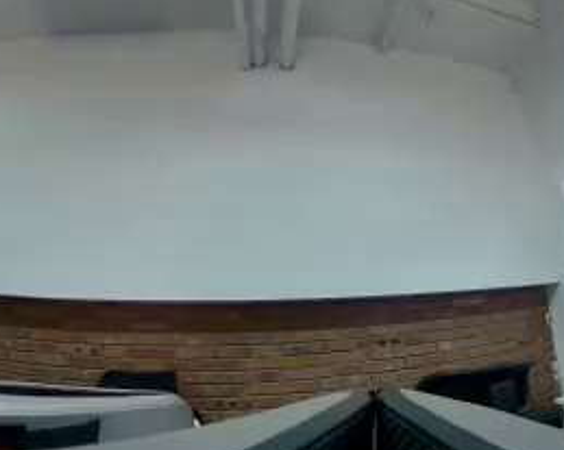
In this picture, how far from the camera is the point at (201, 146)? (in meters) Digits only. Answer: 1.74
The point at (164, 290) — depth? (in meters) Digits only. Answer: 1.50
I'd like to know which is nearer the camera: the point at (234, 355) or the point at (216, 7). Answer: point at (234, 355)
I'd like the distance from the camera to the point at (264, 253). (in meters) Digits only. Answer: 1.56
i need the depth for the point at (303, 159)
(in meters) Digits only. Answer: 1.72
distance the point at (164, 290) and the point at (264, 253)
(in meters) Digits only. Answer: 0.48
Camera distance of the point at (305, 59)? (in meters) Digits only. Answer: 1.96
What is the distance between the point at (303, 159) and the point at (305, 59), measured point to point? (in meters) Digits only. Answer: 0.73
